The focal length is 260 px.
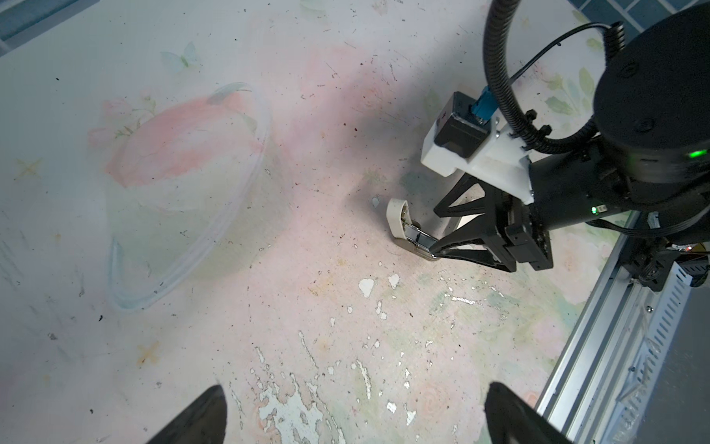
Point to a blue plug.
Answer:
(483, 106)

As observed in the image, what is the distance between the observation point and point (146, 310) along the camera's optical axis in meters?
0.263

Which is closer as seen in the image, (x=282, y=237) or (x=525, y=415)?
(x=525, y=415)

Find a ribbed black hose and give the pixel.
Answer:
(497, 66)

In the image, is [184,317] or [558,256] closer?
[184,317]

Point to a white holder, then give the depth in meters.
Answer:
(473, 164), 0.201 meters

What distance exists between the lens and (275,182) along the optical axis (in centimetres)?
32.3

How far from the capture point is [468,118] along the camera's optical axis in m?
0.189

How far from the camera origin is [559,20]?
1.629 ft

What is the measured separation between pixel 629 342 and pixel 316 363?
43.1 cm

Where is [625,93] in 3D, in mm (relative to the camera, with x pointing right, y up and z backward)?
(127, 56, -130)

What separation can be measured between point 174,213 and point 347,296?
21.0 centimetres

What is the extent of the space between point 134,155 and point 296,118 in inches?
7.28

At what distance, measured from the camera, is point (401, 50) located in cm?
41.1

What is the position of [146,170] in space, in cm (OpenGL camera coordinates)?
(-23.2, 5.2, -29.9)

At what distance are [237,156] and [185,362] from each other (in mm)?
216

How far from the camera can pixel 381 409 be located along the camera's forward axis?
280mm

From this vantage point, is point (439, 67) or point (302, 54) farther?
point (439, 67)

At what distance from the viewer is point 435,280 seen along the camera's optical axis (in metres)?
0.330

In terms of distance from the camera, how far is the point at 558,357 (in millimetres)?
336
